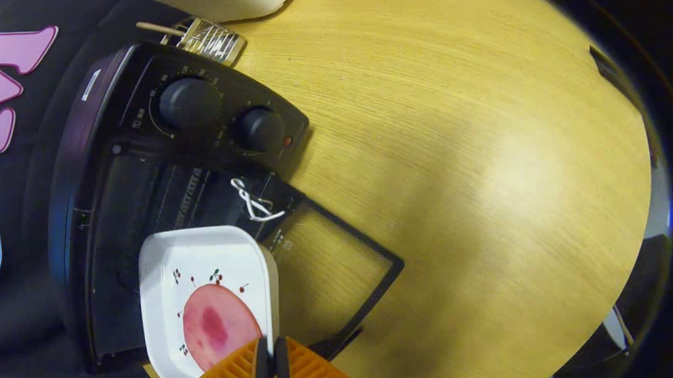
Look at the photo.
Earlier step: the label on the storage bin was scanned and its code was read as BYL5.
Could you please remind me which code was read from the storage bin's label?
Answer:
The code read from the storage bin's label was BYL5.
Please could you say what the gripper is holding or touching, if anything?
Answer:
The gripper's orange tips are at the edge of the white container that has a pink oval item in it.
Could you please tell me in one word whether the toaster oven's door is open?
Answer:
Yes
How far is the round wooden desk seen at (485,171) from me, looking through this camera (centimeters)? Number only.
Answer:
20.9
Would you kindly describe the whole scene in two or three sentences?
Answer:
A black toaster oven with two dials stands with its door open at the edge of a light wood-topped table. A white container with a small cherry-like pattern and a pink oval item inside is in front of the oven's opening, with the orange tips of the gripper at its edge. A white twisted piece lies near the oven door, and a clear ridged object is beside the oven.
